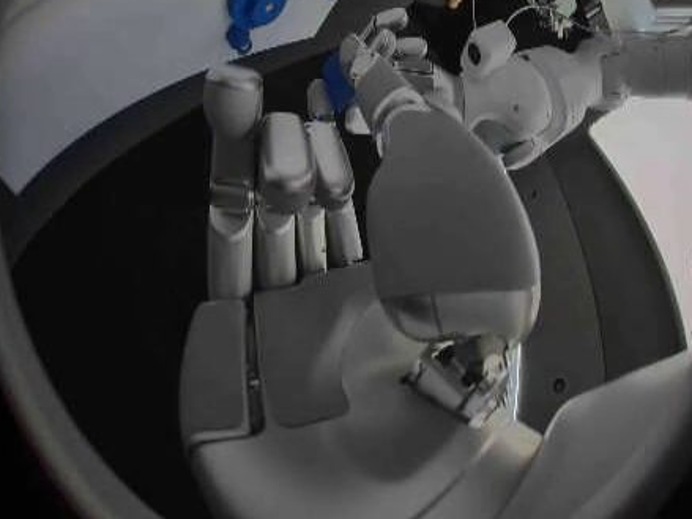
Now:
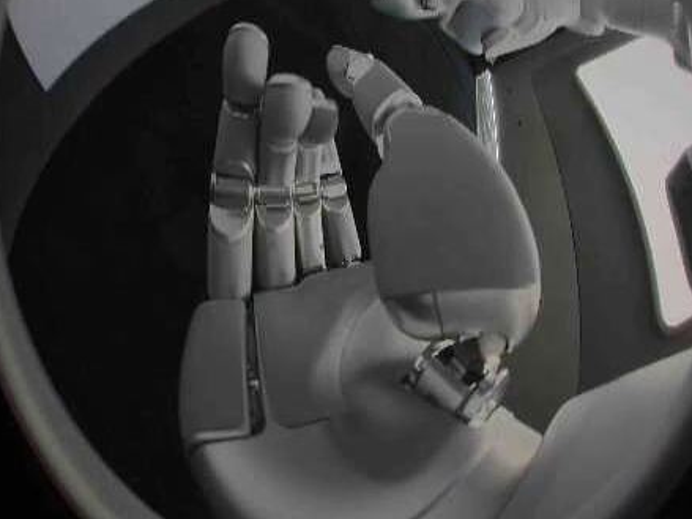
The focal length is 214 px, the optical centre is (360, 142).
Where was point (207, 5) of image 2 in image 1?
[192, 106]
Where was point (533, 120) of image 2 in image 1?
[548, 190]
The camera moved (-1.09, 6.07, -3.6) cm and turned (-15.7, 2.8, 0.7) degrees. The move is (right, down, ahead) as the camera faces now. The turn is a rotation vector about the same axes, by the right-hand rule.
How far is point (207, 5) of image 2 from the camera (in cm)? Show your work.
In image 1: (192, 106)
Lens distortion: too large to triangulate
Depth ≈ 22.8 cm
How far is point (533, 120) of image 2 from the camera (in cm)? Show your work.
In image 1: (548, 190)
Lens distortion: too large to triangulate
Depth ≈ 150.0 cm
